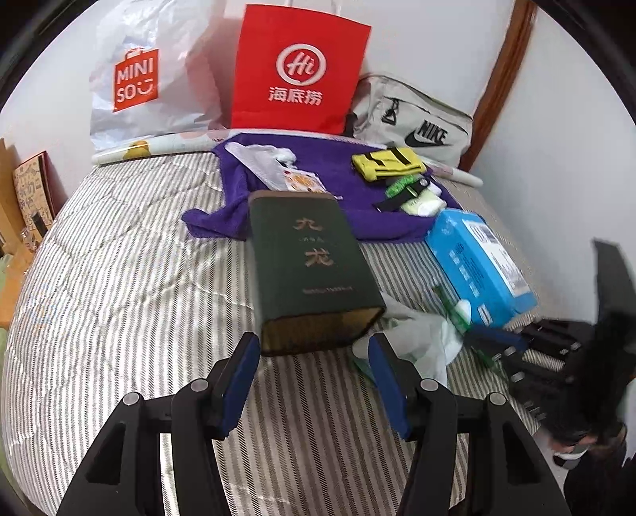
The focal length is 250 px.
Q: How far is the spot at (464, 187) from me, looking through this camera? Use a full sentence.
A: The picture puts the spot at (464, 187) at a depth of 51.6 centimetres.
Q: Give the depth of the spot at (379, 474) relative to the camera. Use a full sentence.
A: The distance between the lens and the spot at (379, 474) is 12.9 centimetres.
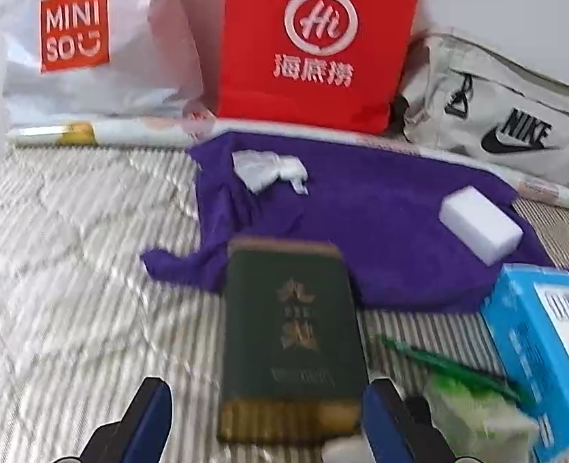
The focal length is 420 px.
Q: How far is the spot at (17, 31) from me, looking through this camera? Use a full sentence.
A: The picture puts the spot at (17, 31) at a depth of 37.7 centimetres.
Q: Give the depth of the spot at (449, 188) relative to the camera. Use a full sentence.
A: The distance between the lens and the spot at (449, 188) is 47.8 centimetres.
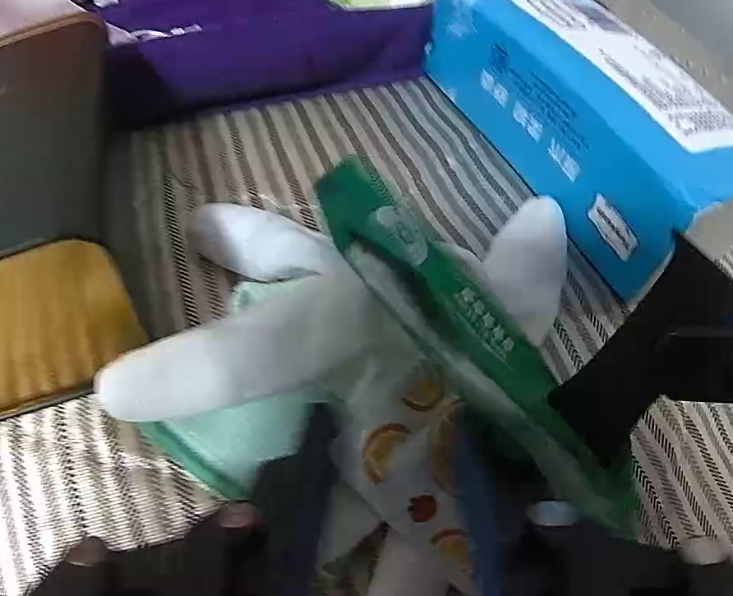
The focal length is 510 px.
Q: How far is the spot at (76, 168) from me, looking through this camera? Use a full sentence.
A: The picture puts the spot at (76, 168) at a depth of 9.7 centimetres.
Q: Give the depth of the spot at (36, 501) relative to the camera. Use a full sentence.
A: The distance between the lens and the spot at (36, 501) is 11.1 centimetres.
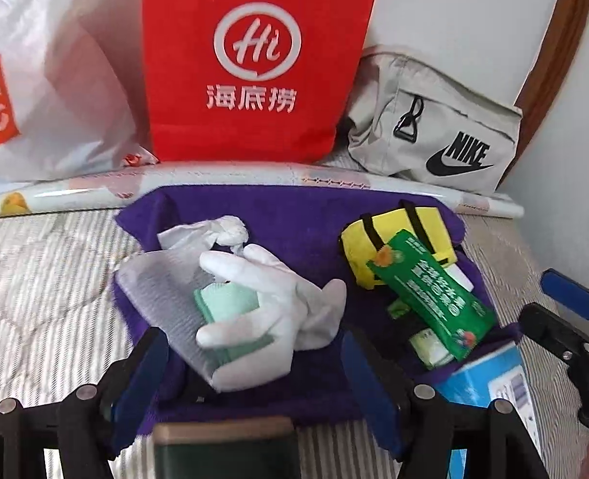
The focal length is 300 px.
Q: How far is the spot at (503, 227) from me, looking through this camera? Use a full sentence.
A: The picture puts the spot at (503, 227) at a depth of 44.8 centimetres.
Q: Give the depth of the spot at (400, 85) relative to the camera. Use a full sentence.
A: The distance between the lens and the spot at (400, 85) is 32.8 centimetres.
